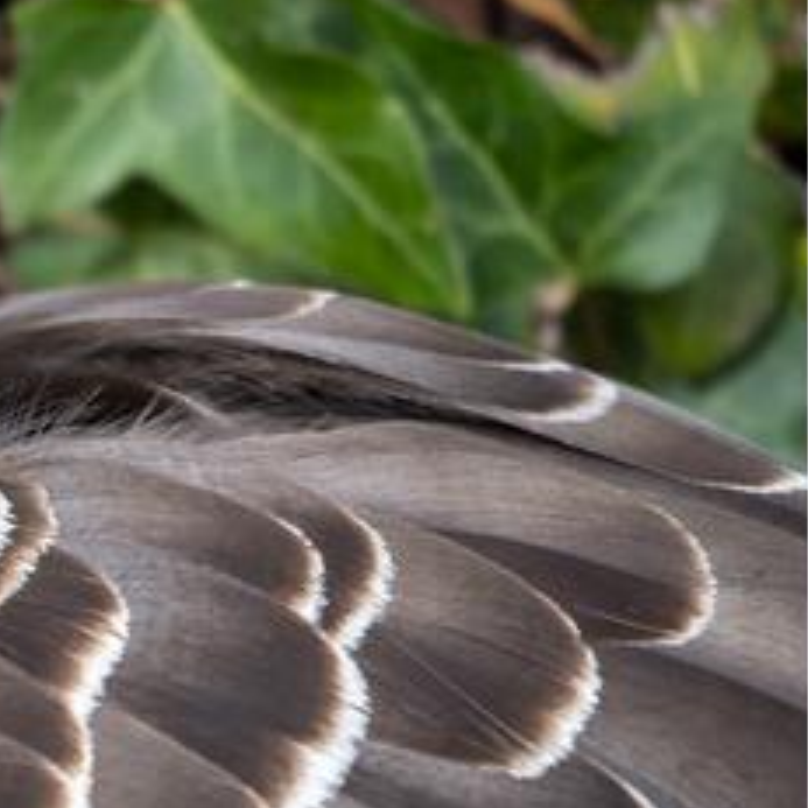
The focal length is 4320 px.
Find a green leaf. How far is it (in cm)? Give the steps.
Position in the image: (222, 141)
Endpoints: (22, 64), (449, 232)
Apparent size = sqrt((449 - 22)^2 + (232 - 64)^2) = 459 px
Actual size ≈ 5.8 cm
Distance = focal length * actual size / apparent size = 4320 * 5.8 / 459 = 54.6 cm
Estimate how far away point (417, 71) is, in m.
0.54
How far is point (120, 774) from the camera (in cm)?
43.2
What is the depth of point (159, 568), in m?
0.45
